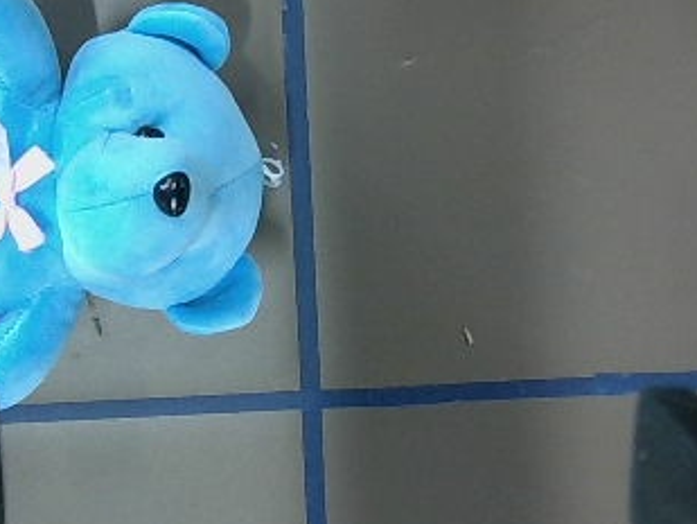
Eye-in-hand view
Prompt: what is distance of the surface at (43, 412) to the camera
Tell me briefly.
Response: About 501 millimeters.

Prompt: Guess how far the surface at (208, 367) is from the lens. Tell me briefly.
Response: Maybe 501 millimeters.

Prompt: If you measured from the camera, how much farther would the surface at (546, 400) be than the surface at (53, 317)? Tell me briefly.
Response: Approximately 85 millimeters.

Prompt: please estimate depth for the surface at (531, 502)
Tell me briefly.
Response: Its depth is about 532 millimeters.

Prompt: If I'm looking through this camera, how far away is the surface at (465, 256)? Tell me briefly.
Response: The surface at (465, 256) sits about 497 millimeters away.

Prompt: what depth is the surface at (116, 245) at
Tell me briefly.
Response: Its depth is about 396 millimeters.

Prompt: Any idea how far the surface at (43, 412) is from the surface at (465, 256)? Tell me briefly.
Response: Somewhere around 215 millimeters.

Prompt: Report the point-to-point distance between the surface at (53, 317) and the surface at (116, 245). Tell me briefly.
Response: Straight line: 60 millimeters.

